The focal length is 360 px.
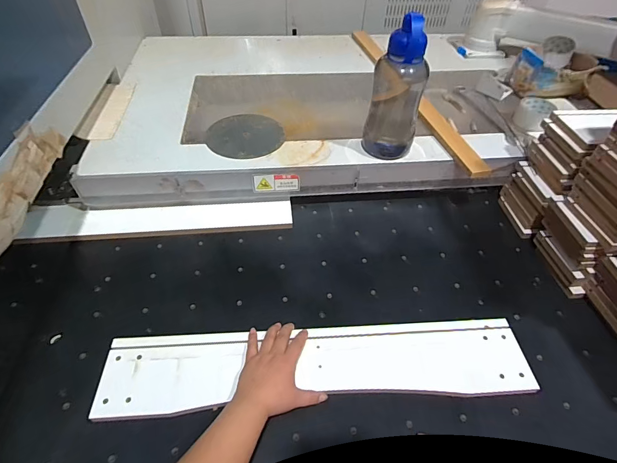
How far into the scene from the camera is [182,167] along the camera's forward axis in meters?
0.732

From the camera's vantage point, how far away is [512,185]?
0.803 metres

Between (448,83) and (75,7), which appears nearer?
(75,7)

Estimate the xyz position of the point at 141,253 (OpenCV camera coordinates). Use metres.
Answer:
(-0.336, 0.044, 0.723)

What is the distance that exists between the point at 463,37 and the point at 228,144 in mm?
939

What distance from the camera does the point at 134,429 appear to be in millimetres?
507

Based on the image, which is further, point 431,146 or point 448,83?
point 448,83

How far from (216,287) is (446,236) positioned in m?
0.492

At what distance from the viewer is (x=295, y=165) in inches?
29.54

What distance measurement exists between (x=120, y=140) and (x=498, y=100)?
958 mm

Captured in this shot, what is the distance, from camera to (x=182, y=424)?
0.514 m

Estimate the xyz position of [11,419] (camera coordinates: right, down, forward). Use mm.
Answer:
(-433, 274, 522)

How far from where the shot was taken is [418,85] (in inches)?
26.77

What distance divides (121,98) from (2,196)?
47.2cm

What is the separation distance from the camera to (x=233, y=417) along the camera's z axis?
1.516 feet

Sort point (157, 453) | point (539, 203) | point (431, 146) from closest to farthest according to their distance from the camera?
1. point (157, 453)
2. point (539, 203)
3. point (431, 146)

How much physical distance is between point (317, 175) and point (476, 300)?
399 mm

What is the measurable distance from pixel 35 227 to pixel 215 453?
611 mm

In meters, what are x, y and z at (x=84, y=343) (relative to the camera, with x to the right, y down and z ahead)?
(-0.369, 0.184, 0.589)

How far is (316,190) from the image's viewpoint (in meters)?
0.796

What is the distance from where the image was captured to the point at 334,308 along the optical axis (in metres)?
0.651

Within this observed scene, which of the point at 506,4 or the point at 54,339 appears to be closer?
the point at 54,339

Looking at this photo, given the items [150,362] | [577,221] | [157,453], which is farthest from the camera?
[577,221]
